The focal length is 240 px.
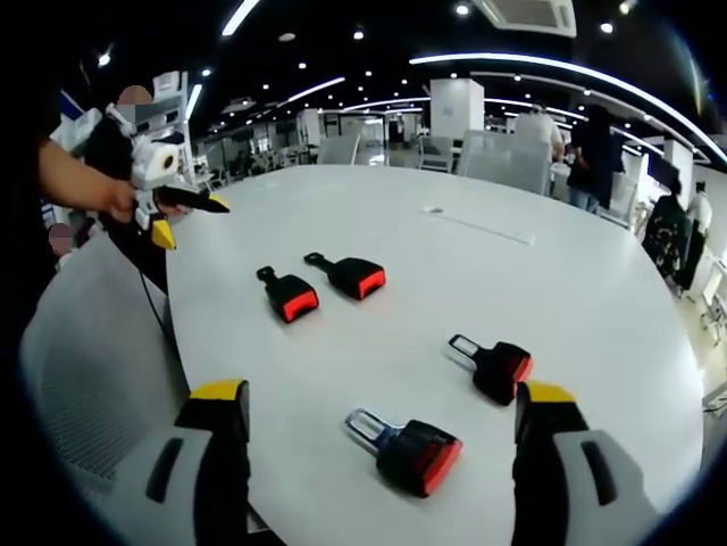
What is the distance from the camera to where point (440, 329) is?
26.0 centimetres

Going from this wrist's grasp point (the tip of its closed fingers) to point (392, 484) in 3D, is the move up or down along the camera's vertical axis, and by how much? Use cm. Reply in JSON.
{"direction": "down", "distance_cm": 8.9}

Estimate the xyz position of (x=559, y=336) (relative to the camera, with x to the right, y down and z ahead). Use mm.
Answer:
(236, 72, 227)

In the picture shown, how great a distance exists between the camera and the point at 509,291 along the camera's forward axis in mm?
308

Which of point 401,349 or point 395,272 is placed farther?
point 395,272

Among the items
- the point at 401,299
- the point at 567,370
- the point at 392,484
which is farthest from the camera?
the point at 401,299

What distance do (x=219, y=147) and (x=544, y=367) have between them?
7.80 m

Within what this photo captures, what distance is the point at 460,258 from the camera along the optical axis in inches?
15.26

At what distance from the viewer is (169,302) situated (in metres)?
0.32

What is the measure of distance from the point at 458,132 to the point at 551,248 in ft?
16.68

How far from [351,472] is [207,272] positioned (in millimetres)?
435

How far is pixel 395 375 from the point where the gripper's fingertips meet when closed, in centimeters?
9.5

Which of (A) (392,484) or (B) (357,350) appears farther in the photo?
(B) (357,350)

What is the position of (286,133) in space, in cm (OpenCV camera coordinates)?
(-255.2, -437.5, 595.4)

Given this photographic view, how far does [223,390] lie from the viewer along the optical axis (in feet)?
0.28

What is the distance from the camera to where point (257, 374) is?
0.21 metres

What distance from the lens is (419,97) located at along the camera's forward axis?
17.430 ft

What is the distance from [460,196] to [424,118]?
240.67 inches

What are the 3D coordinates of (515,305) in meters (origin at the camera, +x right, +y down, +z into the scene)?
(0.194, 0.036, 0.283)

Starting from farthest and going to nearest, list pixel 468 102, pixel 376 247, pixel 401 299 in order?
pixel 468 102, pixel 376 247, pixel 401 299

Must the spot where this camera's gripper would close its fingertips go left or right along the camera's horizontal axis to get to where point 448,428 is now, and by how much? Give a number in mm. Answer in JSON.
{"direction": "right", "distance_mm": 59}

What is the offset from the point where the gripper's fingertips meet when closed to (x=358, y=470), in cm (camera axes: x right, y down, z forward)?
(-1.4, 8.3, 1.4)

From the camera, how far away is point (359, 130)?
5.89m

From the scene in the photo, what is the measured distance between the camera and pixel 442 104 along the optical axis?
163.30 inches

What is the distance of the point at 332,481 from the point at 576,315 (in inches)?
14.20

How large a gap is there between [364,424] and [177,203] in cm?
40.5

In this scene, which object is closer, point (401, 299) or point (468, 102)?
point (401, 299)
